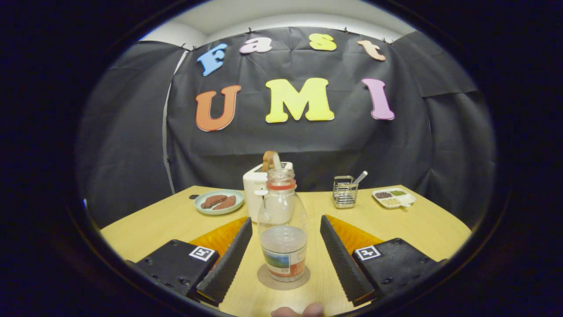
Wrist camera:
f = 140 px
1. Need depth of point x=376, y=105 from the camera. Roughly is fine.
about 0.58 m
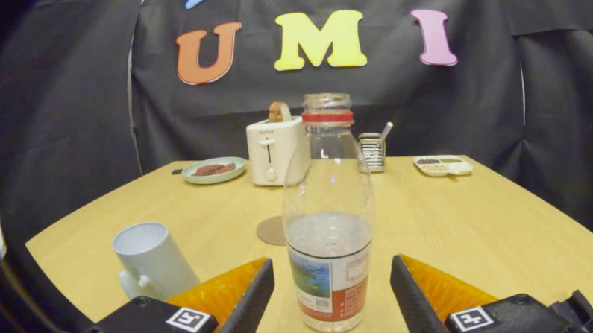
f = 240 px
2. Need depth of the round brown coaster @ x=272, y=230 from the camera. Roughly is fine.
about 0.39 m
